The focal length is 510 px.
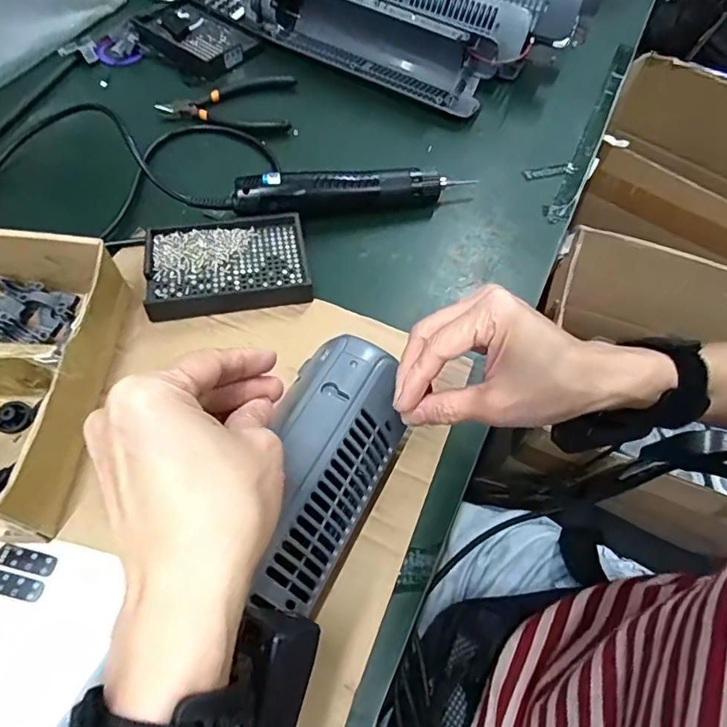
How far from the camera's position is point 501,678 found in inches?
15.13

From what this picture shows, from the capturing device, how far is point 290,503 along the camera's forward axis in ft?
0.907

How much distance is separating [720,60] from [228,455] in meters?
1.490

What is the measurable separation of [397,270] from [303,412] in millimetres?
214

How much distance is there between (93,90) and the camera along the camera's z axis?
55.6 centimetres

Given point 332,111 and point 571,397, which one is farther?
point 332,111

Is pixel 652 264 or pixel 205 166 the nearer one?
pixel 205 166

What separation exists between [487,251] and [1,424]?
0.416 metres

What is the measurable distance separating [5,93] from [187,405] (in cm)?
58.5

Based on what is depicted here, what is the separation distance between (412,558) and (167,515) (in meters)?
0.211

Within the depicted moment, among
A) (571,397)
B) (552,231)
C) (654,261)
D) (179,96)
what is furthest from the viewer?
(654,261)

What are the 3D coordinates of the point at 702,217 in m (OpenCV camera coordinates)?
(0.565, -0.245, 0.835)

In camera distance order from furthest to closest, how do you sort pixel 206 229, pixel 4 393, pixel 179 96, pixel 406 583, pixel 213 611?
pixel 179 96, pixel 206 229, pixel 4 393, pixel 406 583, pixel 213 611

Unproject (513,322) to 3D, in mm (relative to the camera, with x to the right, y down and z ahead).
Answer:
(80, -22, 270)

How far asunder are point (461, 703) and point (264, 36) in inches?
28.23

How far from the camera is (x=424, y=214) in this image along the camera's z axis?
0.499m

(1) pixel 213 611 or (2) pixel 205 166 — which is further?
(2) pixel 205 166

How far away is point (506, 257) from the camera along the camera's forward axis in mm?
475

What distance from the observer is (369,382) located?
12.47 inches

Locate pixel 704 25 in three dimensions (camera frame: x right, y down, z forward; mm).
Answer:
(739, -733, 1067)

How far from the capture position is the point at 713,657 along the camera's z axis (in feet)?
0.659

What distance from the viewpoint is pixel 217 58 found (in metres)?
0.579

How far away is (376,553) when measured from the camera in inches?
13.42
